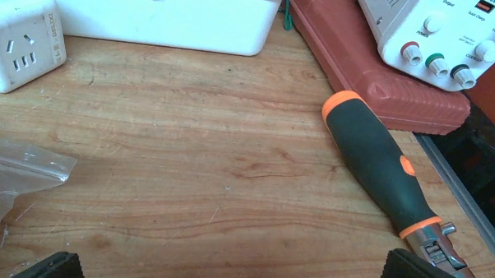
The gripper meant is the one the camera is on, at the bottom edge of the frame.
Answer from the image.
Fingertips to the red case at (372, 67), what's the distance? (Unit: inches) Answer in JSON.
=> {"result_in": 9.6}
With depth held fixed, what translation aligns the gripper with the white socket cube? (Unit: inches) Answer in JSON. Use signs: + is right and up.
=> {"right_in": -5.6, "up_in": 2.0}
Which is closest to the gripper fingers — the plastic bag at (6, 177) or the screwdriver handle? Answer in JSON.
=> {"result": "plastic bag"}
Could you estimate how far the white socket cube is from the camera? (Unit: inches) Answer in JSON.
=> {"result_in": 7.8}
